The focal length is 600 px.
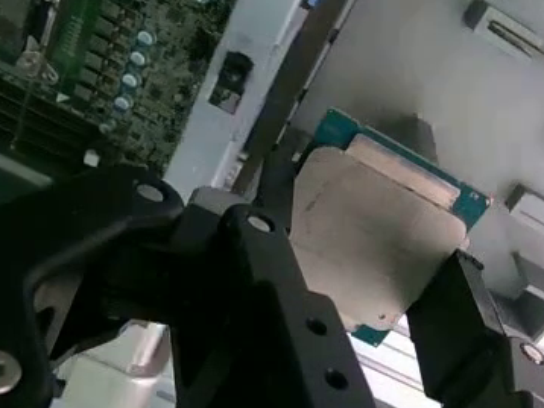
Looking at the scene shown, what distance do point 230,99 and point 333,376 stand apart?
139mm

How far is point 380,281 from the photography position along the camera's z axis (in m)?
0.152

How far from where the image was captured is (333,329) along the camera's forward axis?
8.9cm

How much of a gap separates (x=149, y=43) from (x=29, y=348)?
301 millimetres

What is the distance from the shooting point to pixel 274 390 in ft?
0.257

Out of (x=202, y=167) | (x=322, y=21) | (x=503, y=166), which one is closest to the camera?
(x=202, y=167)

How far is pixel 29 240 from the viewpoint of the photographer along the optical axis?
8.6cm

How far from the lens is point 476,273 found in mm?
143

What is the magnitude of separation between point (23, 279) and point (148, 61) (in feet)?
0.970

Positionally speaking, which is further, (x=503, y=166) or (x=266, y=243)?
(x=503, y=166)

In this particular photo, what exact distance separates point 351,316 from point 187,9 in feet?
0.789

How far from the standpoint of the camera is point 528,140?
0.355 meters

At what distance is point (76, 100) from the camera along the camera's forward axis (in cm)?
37.6

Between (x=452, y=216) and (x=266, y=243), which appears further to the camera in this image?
(x=452, y=216)

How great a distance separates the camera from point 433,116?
35.8 cm

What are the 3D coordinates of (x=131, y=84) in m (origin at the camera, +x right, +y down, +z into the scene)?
(-0.079, -0.068, 0.358)

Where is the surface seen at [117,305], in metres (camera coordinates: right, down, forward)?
(-0.026, 0.018, 0.105)

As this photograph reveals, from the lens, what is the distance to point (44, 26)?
358mm

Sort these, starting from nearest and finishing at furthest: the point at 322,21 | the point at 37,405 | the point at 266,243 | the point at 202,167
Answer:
the point at 37,405, the point at 266,243, the point at 202,167, the point at 322,21

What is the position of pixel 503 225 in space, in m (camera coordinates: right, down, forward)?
(0.150, 0.014, 0.379)

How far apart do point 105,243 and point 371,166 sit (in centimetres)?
6.8

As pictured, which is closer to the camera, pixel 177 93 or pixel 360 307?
pixel 360 307

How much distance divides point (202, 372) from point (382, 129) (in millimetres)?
288
